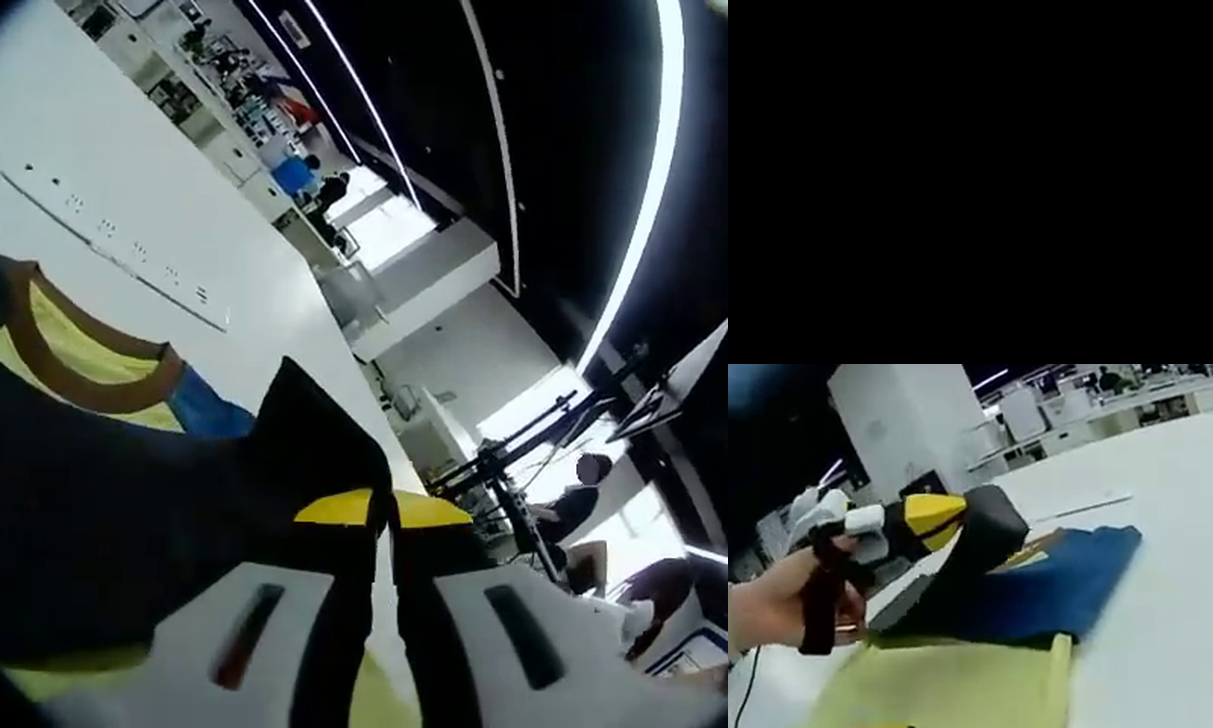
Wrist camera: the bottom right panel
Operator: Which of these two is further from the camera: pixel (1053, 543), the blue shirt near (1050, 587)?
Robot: Pixel (1053, 543).
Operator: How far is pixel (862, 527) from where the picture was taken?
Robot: I'd say 23.7 cm.
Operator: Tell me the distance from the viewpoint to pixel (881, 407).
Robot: Maybe 287.9 cm.
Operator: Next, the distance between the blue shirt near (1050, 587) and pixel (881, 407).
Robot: I'd say 306.5 cm.
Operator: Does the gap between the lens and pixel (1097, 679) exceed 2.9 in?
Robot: yes
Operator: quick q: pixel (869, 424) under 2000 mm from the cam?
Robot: no
